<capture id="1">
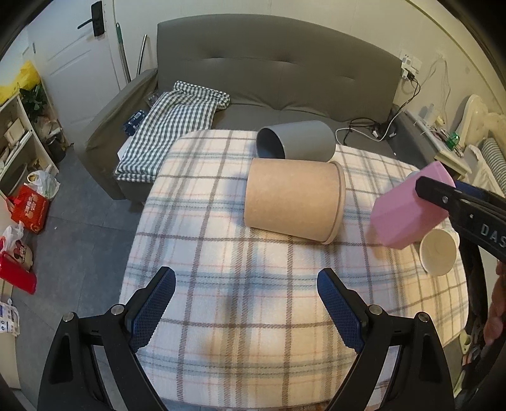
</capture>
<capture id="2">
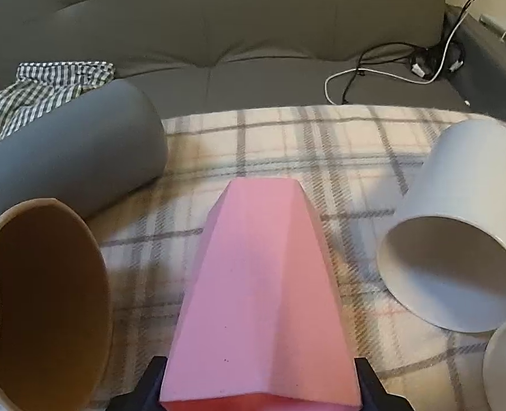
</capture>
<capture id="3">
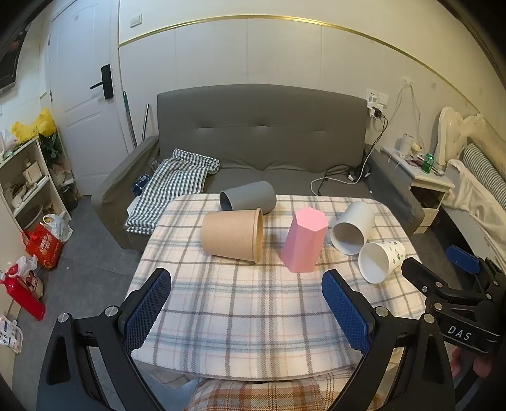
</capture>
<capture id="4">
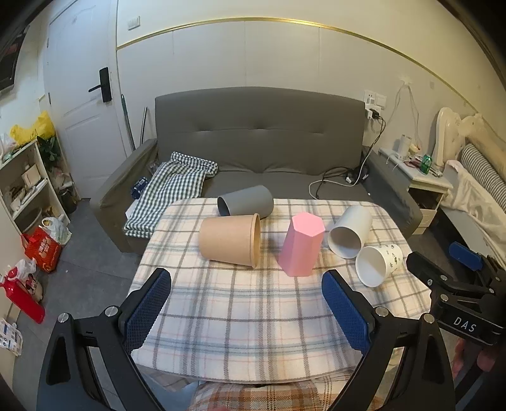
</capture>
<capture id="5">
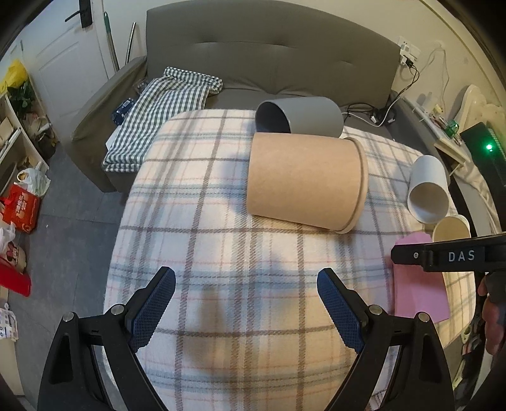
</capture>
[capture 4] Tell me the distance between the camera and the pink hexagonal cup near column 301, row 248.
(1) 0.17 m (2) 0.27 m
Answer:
(2)
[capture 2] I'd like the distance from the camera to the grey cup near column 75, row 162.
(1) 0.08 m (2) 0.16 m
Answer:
(2)
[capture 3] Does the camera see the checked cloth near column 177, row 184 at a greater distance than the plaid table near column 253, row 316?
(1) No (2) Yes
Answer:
(2)
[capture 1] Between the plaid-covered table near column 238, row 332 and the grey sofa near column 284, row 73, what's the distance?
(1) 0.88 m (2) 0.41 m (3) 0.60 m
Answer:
(1)
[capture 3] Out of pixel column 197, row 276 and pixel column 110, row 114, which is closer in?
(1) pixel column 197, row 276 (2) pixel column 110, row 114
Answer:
(1)
